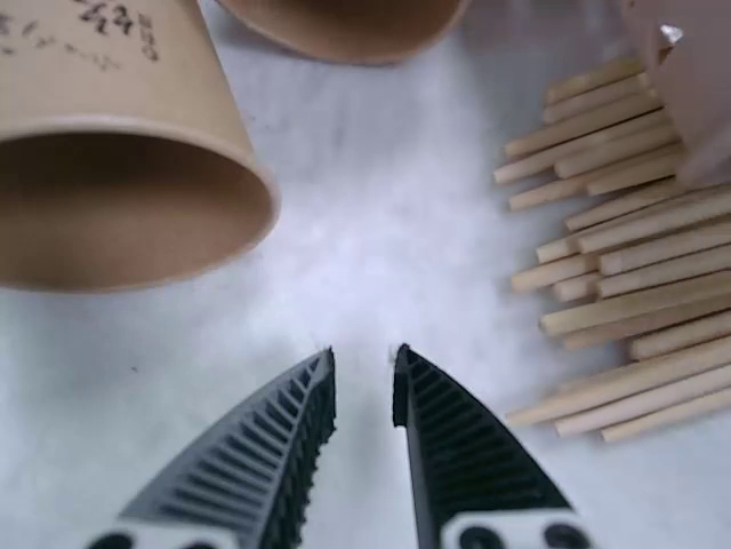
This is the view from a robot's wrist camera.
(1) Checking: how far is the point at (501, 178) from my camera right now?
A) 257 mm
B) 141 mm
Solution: B) 141 mm
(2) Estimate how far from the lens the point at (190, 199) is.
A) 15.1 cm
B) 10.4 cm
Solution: A) 15.1 cm
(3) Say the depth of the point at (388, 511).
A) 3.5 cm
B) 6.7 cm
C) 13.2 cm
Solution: C) 13.2 cm
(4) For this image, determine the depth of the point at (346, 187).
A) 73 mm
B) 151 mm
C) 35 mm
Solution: B) 151 mm
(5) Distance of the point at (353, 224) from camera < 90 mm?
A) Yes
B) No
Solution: B) No
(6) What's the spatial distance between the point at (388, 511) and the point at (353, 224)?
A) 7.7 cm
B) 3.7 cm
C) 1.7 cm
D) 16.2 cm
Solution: A) 7.7 cm
